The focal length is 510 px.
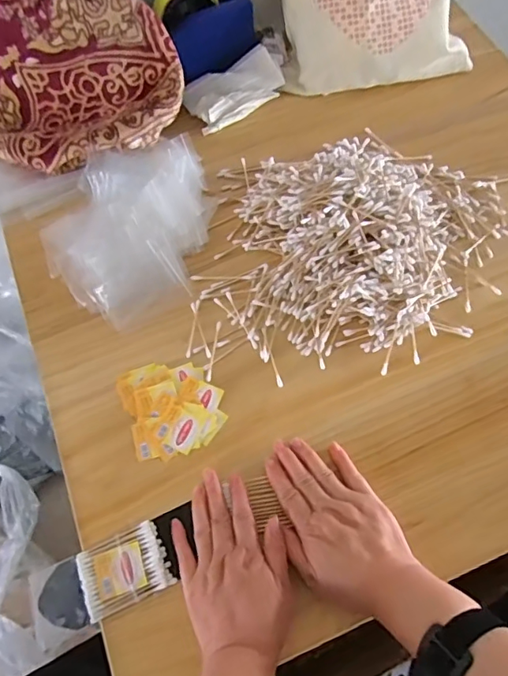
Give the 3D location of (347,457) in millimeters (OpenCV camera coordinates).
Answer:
(94, 120, 513)

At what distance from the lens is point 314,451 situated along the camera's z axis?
511mm

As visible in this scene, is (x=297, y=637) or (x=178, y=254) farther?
(x=178, y=254)

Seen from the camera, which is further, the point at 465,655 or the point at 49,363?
the point at 49,363

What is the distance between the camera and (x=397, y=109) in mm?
761

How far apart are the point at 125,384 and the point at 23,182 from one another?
32.7cm

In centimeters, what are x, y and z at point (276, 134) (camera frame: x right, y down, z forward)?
(3.1, -28.1, 70.2)

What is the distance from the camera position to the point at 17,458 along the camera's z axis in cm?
98.0

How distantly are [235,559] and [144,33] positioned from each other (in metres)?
0.62

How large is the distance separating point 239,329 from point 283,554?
240 millimetres

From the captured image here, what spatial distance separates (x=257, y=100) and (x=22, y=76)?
30.4cm

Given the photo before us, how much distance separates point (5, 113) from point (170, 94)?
0.23 meters

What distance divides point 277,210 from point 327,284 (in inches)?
4.44

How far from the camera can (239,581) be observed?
43.8 cm

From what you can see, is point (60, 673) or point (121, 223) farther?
point (121, 223)

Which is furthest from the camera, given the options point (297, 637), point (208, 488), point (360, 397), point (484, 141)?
point (484, 141)

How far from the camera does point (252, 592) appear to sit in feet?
1.41

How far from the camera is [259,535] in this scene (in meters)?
0.47

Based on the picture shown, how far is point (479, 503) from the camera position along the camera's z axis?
0.53 m

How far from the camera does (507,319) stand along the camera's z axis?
58.7 centimetres

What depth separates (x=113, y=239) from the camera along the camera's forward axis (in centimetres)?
60.5

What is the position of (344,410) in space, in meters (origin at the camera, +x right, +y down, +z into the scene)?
(0.097, 0.078, 0.546)

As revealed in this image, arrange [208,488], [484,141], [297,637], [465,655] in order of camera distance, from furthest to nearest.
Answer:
[484,141], [208,488], [297,637], [465,655]
